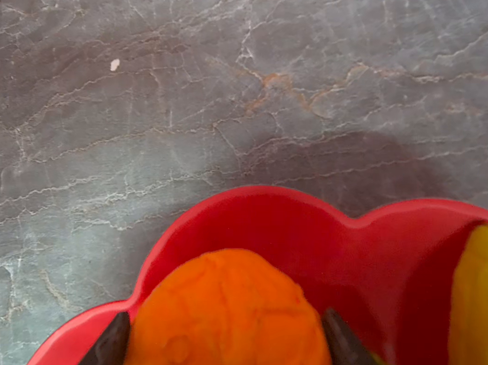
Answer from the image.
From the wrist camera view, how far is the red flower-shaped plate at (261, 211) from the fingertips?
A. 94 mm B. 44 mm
B.
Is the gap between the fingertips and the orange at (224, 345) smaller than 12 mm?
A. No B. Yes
A.
